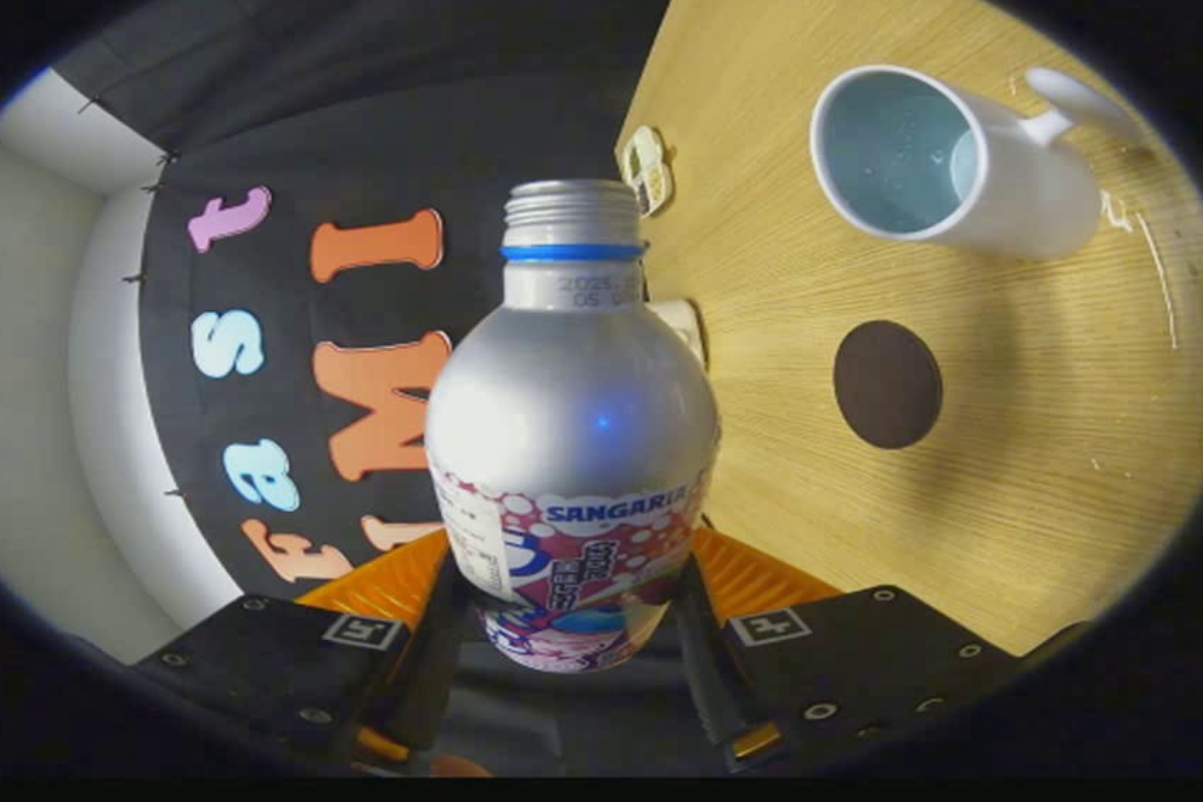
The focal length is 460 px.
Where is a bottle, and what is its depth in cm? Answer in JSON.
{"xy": [571, 426], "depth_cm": 7.4}
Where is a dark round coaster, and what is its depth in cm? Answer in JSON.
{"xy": [883, 372], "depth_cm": 17.6}
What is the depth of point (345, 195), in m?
0.71
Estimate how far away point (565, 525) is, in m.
0.08
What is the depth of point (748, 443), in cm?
37.7
